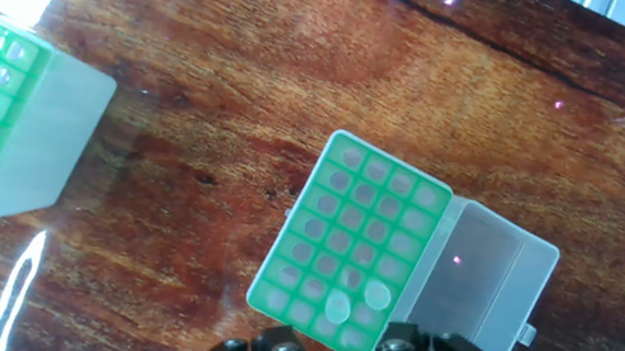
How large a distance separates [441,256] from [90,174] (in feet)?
0.975

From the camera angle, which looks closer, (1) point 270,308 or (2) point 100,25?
(1) point 270,308

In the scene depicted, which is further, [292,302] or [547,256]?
[547,256]

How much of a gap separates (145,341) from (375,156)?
0.895 ft

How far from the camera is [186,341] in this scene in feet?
1.617

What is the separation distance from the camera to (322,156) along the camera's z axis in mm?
360

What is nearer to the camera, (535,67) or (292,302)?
(292,302)

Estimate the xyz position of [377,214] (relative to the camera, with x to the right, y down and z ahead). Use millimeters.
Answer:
(40, 25, 355)

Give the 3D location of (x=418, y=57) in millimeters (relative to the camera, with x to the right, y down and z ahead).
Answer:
(91, -101, 487)

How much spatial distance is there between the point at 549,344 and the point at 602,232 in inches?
4.22

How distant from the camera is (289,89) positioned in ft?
1.605

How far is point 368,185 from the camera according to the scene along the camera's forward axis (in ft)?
1.165

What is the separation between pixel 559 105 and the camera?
48.4cm

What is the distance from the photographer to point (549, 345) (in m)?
0.485

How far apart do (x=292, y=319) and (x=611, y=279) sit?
0.300 m

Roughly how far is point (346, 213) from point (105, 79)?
239mm

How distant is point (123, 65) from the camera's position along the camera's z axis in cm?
49.2

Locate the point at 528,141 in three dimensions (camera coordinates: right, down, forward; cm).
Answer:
(18.6, -3.0, 48.5)

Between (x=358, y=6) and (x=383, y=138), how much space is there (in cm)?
11.4

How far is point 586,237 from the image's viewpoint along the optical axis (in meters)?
0.484

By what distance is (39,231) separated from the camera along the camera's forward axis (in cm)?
49.5

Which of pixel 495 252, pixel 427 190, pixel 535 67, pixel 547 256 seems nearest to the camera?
pixel 427 190

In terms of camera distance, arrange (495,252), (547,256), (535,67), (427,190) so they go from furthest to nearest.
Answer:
(535,67)
(495,252)
(547,256)
(427,190)
